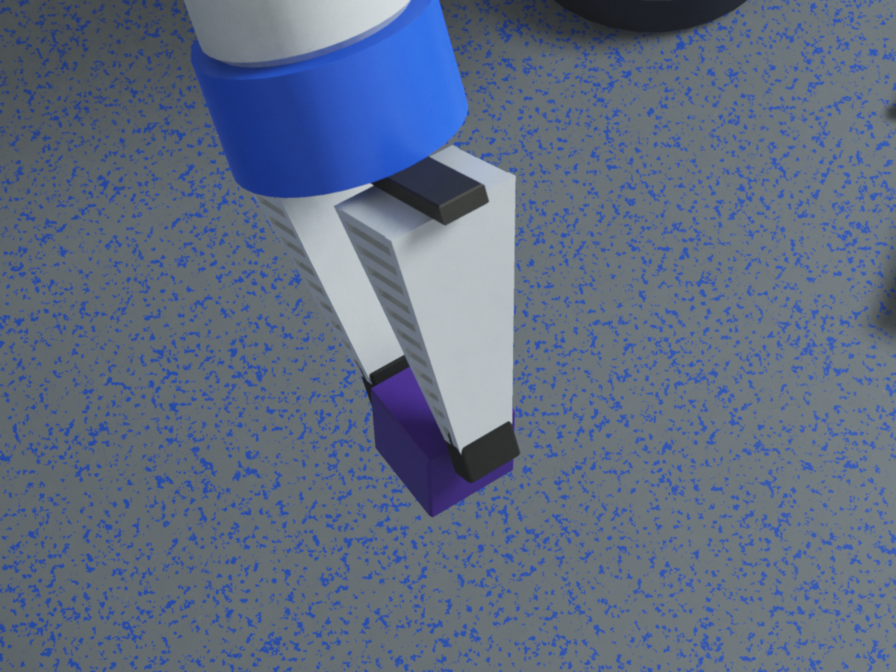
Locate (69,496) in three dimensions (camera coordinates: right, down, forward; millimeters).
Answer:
(-164, 70, 755)

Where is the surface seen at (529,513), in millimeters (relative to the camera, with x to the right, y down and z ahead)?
(35, 76, 748)

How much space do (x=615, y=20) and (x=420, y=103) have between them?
384mm

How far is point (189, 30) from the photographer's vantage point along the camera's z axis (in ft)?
2.764

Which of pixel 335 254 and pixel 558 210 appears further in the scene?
pixel 558 210

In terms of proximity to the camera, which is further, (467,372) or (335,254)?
(335,254)

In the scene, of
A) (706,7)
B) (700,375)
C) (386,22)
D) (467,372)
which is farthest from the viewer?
(706,7)

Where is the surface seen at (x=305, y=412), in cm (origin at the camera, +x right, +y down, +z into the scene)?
(-6.3, 3.4, 76.7)

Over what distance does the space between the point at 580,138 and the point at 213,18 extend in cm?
38.5

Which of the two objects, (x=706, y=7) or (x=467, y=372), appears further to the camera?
(x=706, y=7)

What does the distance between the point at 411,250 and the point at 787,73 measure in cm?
42.4

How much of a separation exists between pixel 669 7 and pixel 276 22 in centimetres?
40.4

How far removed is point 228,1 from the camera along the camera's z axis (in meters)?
0.445

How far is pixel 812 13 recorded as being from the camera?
33.07 inches

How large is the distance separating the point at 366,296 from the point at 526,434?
0.232 meters

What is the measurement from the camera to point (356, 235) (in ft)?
1.548

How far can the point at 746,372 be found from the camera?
77.1 centimetres

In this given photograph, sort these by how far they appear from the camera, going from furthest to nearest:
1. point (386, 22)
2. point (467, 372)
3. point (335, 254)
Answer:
point (335, 254)
point (467, 372)
point (386, 22)

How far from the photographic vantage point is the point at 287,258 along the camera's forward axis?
2.611 ft

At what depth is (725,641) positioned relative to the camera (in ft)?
2.382

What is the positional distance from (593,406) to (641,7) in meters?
0.192

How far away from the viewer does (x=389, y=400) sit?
535 mm

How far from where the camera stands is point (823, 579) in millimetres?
735
